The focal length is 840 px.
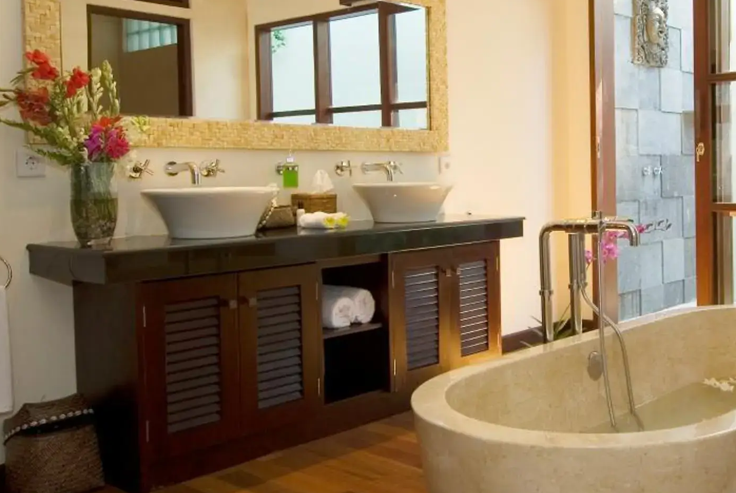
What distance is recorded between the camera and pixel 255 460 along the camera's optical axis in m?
3.26

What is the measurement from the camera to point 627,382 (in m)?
2.66

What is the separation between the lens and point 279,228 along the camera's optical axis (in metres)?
3.46

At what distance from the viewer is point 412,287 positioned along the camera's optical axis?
145 inches

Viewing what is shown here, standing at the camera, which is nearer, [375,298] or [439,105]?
[375,298]

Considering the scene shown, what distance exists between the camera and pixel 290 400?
3308 mm

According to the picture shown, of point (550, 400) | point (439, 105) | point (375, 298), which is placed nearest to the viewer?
point (550, 400)

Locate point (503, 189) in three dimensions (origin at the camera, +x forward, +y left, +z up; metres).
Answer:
(4.73, -0.78, 0.33)

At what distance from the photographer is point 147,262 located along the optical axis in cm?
283

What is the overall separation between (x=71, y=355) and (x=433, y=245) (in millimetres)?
1442

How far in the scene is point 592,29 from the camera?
16.1 ft

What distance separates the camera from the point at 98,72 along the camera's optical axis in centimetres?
321

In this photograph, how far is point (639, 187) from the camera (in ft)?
17.4

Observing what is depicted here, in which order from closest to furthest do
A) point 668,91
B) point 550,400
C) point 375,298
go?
point 550,400 → point 375,298 → point 668,91

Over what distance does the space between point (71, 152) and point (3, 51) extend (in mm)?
419

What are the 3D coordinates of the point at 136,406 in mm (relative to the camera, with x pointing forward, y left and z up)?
(2942, 723, -511)

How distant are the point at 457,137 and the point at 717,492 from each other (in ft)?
10.2

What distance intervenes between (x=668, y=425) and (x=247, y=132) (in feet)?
6.73

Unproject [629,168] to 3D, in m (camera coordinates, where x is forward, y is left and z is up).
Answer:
(5.21, -1.69, 0.50)

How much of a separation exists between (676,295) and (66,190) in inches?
160

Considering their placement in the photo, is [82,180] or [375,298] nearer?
[82,180]

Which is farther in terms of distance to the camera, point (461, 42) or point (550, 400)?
point (461, 42)

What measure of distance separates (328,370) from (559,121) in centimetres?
225
